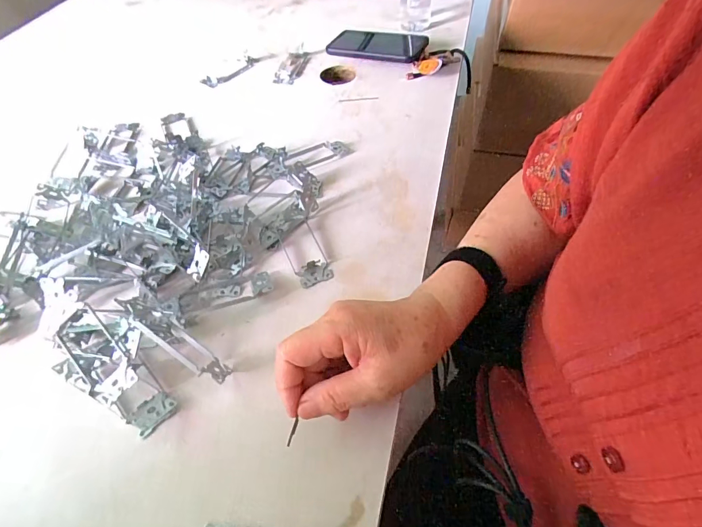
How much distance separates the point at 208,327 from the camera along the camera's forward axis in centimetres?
36.9

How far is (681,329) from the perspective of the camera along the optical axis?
0.594ft

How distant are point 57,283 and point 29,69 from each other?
0.747 meters

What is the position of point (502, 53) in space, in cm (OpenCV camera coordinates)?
(29.9, -41.5, 76.5)

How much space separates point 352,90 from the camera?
59.8 cm

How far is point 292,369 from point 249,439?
83 mm

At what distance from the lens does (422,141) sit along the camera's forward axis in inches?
20.36

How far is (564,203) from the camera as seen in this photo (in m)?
0.326

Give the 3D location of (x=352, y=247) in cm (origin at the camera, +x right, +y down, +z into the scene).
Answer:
(0.2, -1.8, 41.9)

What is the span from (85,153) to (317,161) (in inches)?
11.73

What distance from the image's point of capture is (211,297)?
38.6 cm

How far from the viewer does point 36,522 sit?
0.930 feet

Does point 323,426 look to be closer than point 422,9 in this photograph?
Yes

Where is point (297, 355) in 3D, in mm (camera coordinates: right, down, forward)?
(-38, 65, 272)

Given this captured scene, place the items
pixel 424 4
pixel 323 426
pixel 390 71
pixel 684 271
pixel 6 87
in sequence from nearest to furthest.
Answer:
pixel 684 271
pixel 323 426
pixel 390 71
pixel 424 4
pixel 6 87

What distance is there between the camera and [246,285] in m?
0.393

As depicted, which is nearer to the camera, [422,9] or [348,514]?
[348,514]

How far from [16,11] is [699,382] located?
193.3 centimetres

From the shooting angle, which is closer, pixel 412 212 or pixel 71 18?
pixel 412 212

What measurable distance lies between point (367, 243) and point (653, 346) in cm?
27.5

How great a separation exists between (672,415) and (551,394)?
0.408 feet

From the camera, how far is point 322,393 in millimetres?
277

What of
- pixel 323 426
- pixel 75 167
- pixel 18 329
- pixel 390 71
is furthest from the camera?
pixel 390 71
